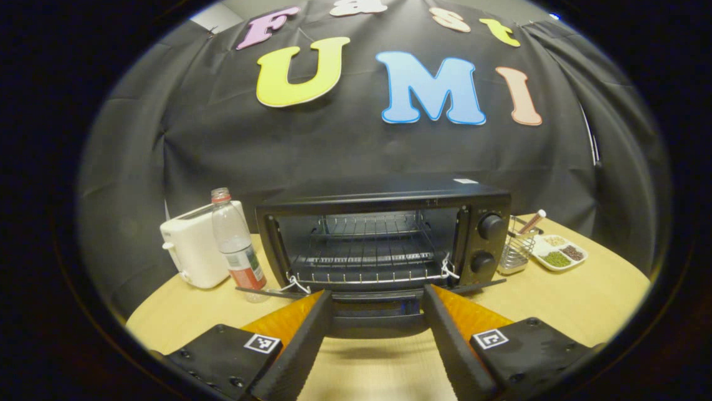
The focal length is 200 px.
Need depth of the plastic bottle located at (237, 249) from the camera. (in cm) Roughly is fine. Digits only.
28

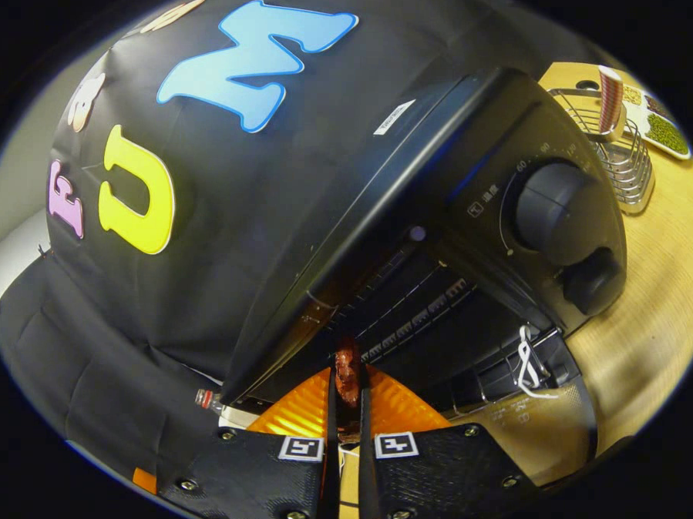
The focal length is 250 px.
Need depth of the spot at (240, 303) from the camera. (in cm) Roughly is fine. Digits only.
55

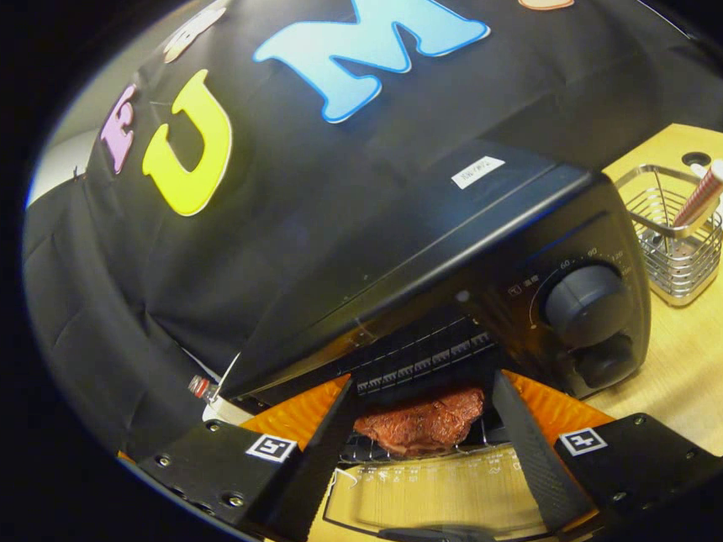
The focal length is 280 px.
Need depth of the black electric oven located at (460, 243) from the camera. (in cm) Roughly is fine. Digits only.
9

